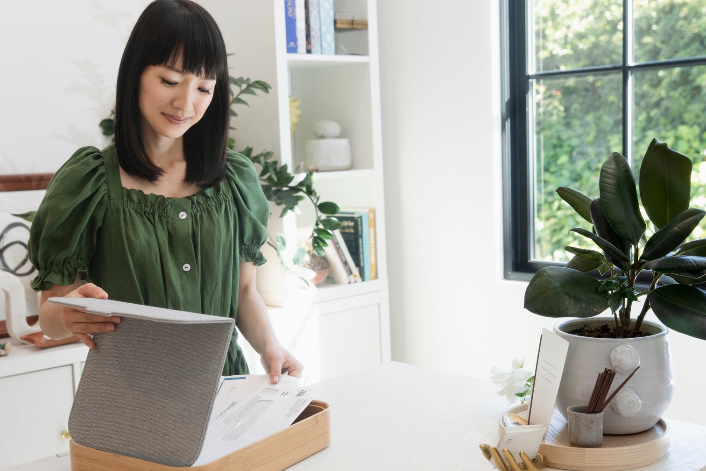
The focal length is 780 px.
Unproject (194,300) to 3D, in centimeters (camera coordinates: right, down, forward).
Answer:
(-31, 13, 154)

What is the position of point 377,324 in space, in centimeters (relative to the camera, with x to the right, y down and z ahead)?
(9, 33, 294)

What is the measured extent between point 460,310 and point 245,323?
4.89 ft

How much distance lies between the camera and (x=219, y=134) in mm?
1576

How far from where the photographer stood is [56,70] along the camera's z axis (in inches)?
98.6

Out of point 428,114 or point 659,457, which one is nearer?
point 659,457

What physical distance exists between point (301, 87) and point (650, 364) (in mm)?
2211

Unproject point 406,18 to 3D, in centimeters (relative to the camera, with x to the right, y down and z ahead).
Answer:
(21, -83, 302)

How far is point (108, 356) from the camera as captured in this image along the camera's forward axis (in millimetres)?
1093

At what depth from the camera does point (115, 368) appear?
1086 millimetres

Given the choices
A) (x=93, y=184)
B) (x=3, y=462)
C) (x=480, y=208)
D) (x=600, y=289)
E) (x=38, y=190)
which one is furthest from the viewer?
(x=480, y=208)

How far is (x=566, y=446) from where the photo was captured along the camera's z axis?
3.77ft

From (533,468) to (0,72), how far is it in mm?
2030

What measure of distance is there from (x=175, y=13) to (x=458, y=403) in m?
0.89

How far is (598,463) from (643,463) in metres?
0.07

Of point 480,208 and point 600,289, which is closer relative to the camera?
point 600,289

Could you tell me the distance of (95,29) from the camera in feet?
8.48

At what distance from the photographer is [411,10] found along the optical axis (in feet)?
9.83

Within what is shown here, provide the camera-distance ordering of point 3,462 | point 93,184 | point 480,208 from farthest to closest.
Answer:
1. point 480,208
2. point 3,462
3. point 93,184

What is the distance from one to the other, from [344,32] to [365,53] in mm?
140

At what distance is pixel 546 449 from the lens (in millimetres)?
1153

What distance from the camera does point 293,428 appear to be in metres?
1.18

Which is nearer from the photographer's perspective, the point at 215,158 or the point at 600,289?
the point at 600,289
